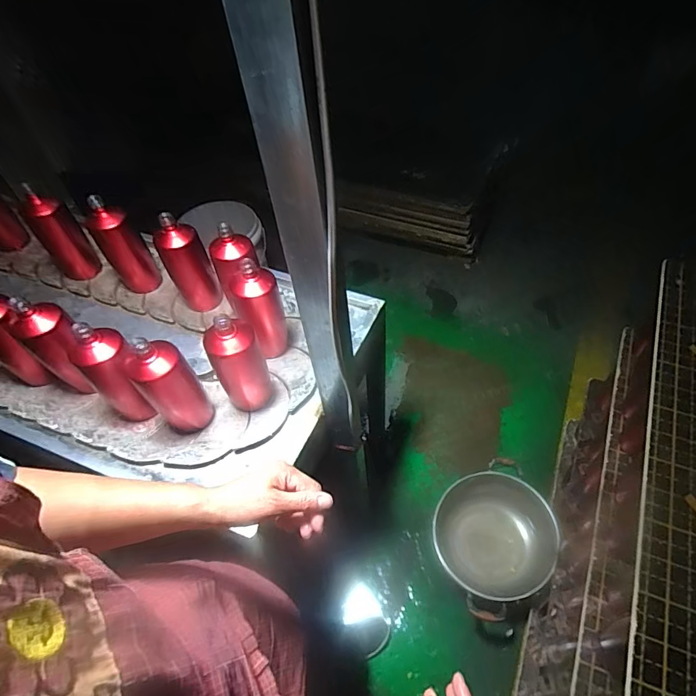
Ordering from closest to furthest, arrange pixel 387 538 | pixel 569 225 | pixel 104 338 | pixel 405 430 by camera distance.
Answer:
pixel 104 338 < pixel 387 538 < pixel 405 430 < pixel 569 225

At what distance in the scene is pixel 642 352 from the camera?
0.97 meters

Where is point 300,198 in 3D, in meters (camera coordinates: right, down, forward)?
(-0.043, -0.143, 0.452)

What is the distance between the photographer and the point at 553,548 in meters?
1.08

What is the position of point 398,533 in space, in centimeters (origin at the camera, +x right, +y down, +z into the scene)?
(16.1, 57.6, 131.3)

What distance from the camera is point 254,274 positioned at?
2.549 ft

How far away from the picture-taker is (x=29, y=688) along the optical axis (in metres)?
0.20

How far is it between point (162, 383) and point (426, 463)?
101.9cm

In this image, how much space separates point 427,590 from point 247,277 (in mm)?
992

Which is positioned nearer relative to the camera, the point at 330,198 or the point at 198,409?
the point at 330,198

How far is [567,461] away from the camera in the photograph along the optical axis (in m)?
1.32

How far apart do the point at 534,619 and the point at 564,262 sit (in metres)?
1.47

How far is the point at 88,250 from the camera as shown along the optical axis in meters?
1.08

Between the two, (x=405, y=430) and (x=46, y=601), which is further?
(x=405, y=430)

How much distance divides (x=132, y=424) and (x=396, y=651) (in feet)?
2.89

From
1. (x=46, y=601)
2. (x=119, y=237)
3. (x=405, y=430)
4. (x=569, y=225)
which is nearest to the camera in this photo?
(x=46, y=601)

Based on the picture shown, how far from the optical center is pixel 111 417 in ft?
2.76

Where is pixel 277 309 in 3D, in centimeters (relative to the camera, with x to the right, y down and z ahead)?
(-13.5, -7.4, 93.3)

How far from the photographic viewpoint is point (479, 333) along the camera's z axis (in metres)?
1.79

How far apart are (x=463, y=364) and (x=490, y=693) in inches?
42.08

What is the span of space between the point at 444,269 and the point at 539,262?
426mm

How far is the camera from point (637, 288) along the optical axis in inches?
70.89

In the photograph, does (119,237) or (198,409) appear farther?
(119,237)
